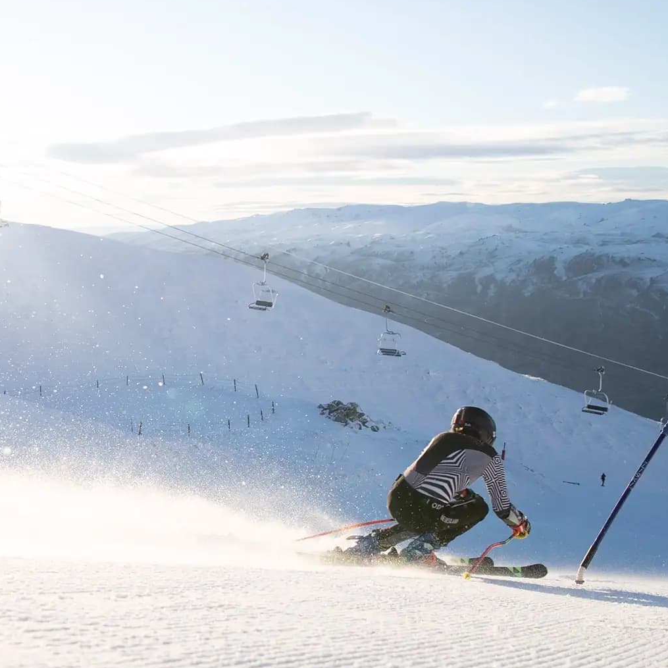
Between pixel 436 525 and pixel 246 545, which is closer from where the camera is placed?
pixel 436 525

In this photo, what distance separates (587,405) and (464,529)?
76.8 feet

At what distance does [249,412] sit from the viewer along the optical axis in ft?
111

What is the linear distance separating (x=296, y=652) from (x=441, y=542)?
6896mm

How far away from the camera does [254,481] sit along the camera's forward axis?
88.8ft

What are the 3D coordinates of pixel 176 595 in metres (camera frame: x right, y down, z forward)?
(-0.96, 1.60, 5.78)

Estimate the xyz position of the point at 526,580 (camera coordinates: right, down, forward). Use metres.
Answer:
(2.22, 2.85, 10.80)

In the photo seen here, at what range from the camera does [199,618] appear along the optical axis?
506 cm

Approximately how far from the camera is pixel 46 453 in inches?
909

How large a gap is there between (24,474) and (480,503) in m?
11.7

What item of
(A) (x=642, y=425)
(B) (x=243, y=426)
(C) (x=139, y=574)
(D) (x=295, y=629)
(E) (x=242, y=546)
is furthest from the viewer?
(A) (x=642, y=425)

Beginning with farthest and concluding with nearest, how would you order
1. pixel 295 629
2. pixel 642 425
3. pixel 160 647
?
pixel 642 425 → pixel 295 629 → pixel 160 647

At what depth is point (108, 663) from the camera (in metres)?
3.81

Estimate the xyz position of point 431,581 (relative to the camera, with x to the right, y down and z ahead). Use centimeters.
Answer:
(94, 239, 903)

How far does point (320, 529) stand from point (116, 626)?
16.0m

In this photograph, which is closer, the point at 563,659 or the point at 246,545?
the point at 563,659

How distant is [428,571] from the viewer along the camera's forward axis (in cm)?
1058

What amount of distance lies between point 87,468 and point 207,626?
1962 centimetres

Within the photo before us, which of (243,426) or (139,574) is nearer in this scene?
(139,574)

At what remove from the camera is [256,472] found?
28.1 metres

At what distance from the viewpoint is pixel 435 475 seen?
35.4 ft

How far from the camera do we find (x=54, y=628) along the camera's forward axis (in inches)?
173

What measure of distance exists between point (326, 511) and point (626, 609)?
1816 centimetres
